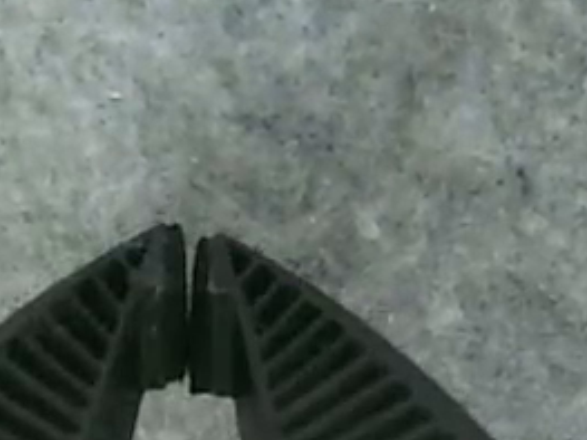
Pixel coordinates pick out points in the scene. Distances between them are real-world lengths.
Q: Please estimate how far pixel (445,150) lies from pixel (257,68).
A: roughly 0.030 meters
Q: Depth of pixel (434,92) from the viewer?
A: roughly 0.144 meters
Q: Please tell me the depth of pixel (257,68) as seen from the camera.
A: roughly 0.139 meters
